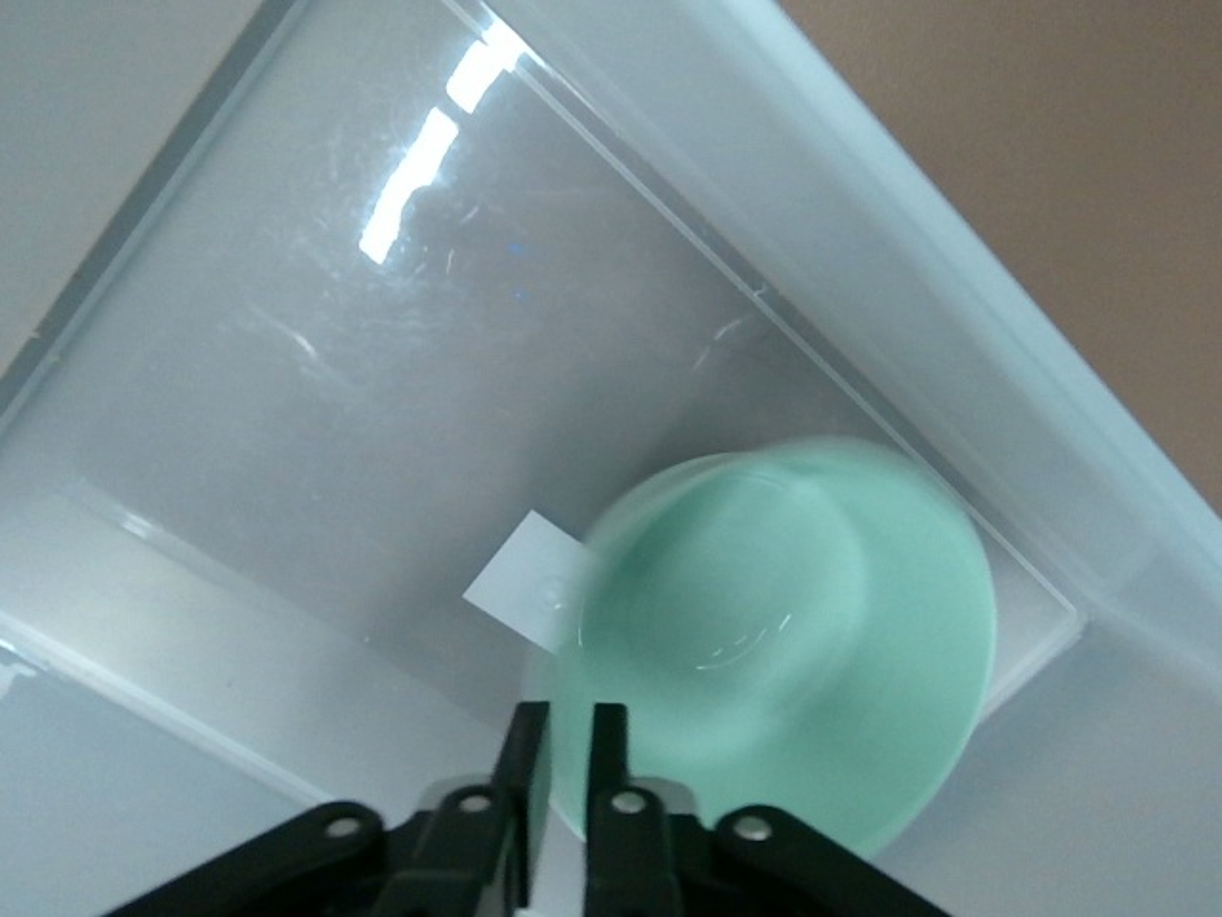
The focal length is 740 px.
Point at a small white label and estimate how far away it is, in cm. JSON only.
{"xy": [522, 575], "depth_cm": 21.1}
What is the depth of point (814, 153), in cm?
18.6
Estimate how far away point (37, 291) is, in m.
0.176
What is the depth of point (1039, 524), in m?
0.229
